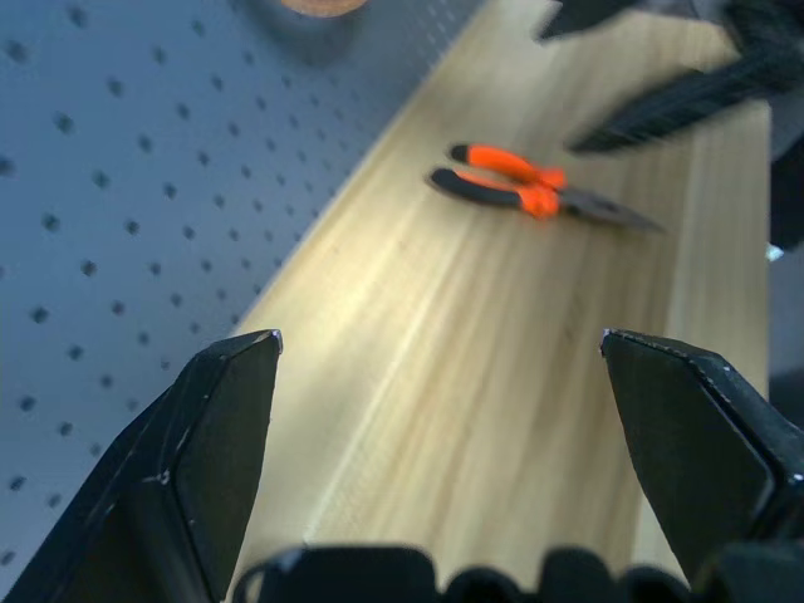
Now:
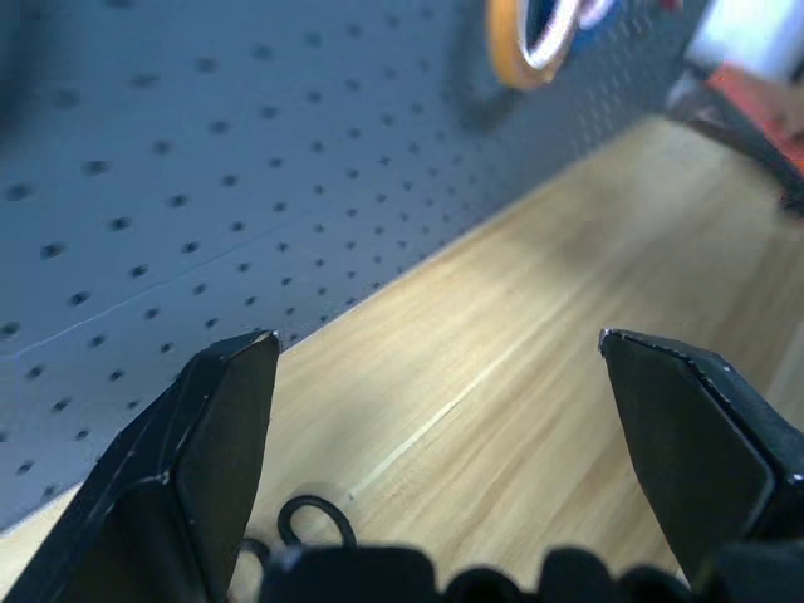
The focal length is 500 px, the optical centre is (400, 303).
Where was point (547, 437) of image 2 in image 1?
[485, 395]
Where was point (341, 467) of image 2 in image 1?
[285, 515]
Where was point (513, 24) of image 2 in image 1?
out of view
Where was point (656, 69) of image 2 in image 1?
out of view
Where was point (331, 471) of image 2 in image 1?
[276, 524]
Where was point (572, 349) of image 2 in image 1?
[483, 288]
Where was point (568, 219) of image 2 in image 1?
[438, 140]
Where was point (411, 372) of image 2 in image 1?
[326, 378]
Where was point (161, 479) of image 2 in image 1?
on the gripper
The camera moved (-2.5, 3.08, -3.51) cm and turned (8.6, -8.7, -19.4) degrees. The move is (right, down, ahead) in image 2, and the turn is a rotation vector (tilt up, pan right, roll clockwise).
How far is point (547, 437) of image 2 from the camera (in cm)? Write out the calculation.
Same point in image 1: (485, 395)
Lens distortion: small
With the camera's turn undone = (485, 395) rotated by (-8.6, 8.7, 19.4) degrees = (518, 517)
Disparity in y = 517 - 437 = 80 px
Pixels from centre = 517 - 303 = 214 px
Depth = (focal length · move down - pixels from centre · move ahead) / disparity = (500 · 3.08 - 214 · (-3.51)) / 80 = (1540 - (-751.14)) / 80 = 2291.14 / 80 = 28.6 cm
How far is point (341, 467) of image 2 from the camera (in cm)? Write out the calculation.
Same point in image 1: (285, 515)
Lens distortion: small
With the camera's turn undone = (285, 515) rotated by (-8.6, 8.7, 19.4) degrees = (278, 558)
Disparity in y = 558 - 467 = 91 px
Pixels from centre = 558 - 303 = 255 px
Depth = (focal length · move down - pixels from centre · move ahead) / disparity = (500 · 3.08 - 255 · (-3.51)) / 91 = (1540 - (-895.05)) / 91 = 2435.05 / 91 = 26.8 cm
